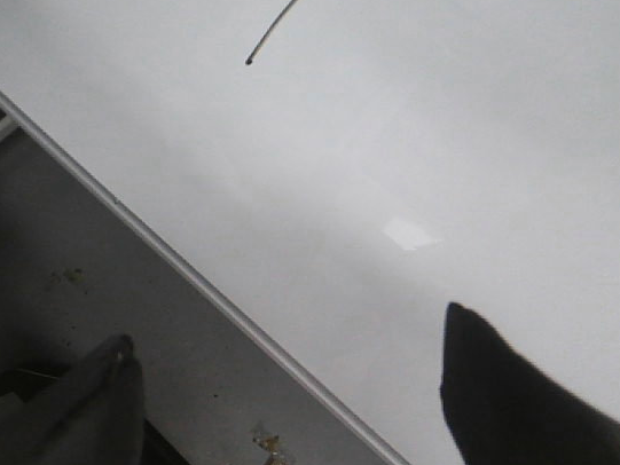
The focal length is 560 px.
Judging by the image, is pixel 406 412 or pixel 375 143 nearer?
pixel 375 143

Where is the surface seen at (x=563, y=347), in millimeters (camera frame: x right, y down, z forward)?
(145, 66, 335)

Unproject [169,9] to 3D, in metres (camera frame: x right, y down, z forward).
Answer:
(-0.097, -0.153, 0.381)

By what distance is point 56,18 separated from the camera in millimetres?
445

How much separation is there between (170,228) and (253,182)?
117mm

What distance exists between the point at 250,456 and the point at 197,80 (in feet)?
2.93

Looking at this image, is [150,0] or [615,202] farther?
[150,0]

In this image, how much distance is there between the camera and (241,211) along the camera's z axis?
431mm

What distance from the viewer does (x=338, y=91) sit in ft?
1.12

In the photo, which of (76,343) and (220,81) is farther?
(76,343)

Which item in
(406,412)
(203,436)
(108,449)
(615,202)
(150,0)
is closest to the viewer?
(108,449)

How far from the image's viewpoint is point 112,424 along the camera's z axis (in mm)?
96

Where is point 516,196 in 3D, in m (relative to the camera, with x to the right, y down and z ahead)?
(0.111, -0.020, 0.310)

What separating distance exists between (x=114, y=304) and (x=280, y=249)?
0.87 metres

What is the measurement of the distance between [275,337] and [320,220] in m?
0.13

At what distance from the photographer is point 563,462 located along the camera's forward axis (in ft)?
0.24

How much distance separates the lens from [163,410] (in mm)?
1126

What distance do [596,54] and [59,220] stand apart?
120.5 centimetres

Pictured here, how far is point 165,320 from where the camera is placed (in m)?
1.19

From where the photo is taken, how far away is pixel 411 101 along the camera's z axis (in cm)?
31.8

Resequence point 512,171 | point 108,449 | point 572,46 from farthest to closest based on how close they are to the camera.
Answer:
point 512,171, point 572,46, point 108,449

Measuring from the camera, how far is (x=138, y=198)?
49.4 cm

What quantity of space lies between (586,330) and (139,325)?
39.71 inches
